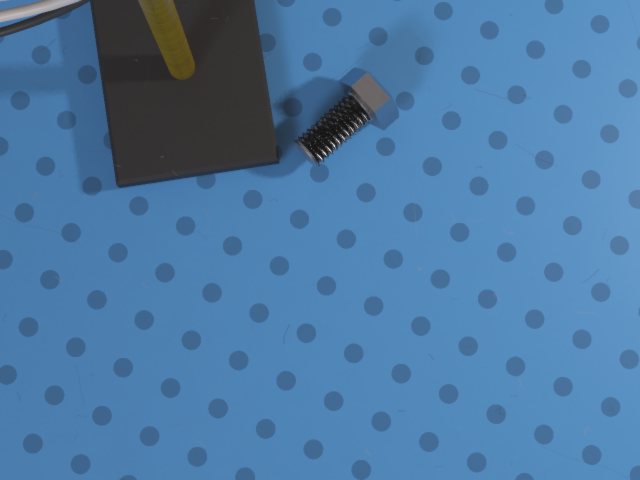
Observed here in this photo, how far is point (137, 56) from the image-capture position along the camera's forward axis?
0.621 m

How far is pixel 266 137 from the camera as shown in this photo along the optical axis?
2.026ft

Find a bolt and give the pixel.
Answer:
[349,116]

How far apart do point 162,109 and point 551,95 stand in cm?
21.1

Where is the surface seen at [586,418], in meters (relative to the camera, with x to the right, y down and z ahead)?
(0.142, 0.095, 0.621)

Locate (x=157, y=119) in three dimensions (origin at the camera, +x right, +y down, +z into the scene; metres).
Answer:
(-0.086, -0.064, 0.617)

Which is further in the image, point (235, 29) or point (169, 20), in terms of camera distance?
point (235, 29)

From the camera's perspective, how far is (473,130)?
2.085ft

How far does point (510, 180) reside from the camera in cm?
63.3

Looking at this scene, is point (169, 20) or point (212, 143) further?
point (212, 143)

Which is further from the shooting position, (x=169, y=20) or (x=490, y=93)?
(x=490, y=93)

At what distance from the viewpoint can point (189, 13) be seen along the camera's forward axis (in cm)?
62.3

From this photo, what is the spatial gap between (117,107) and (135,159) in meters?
0.030

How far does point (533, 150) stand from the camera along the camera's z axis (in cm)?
63.5

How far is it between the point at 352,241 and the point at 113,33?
0.555 feet

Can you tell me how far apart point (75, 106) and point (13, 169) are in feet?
0.156

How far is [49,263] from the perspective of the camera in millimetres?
624

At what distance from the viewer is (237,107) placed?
0.619m
